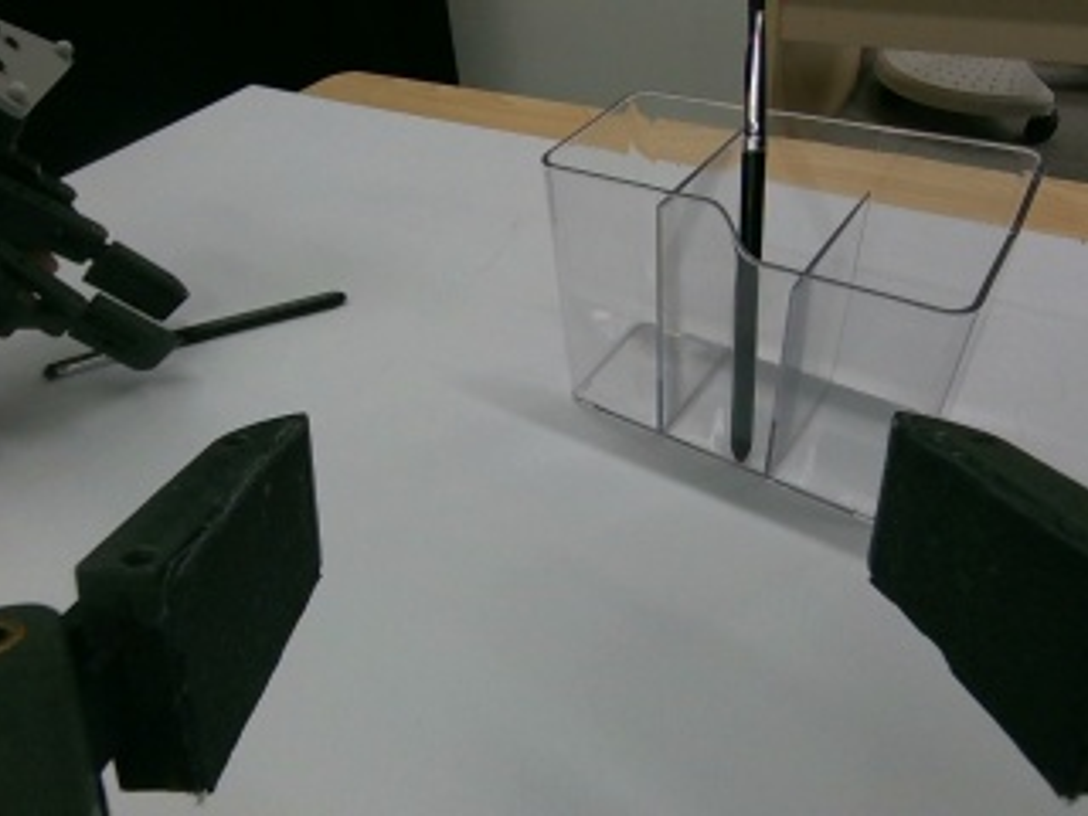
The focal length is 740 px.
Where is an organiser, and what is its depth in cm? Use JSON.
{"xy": [899, 205], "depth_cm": 22.5}
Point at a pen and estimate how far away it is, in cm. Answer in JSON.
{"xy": [232, 324], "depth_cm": 35.7}
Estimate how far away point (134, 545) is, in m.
0.064
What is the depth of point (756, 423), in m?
0.239
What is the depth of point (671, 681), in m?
0.206
